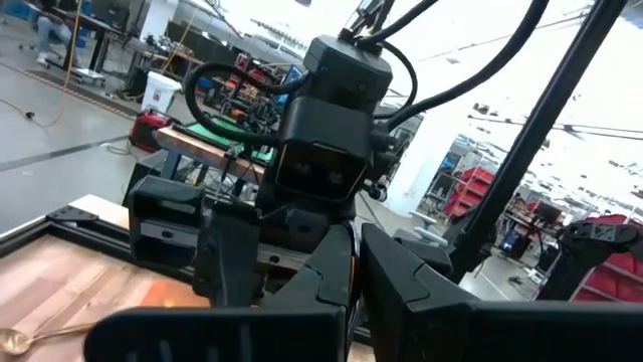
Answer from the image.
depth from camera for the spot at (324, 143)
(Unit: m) about 0.176 m
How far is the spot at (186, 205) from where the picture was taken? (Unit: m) about 0.190 m
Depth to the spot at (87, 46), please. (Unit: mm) about 4641 mm
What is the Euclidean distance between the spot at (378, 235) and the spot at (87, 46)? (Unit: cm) about 602.5 cm
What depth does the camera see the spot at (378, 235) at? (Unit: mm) about 94 mm
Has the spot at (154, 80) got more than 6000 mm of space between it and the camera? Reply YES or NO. NO
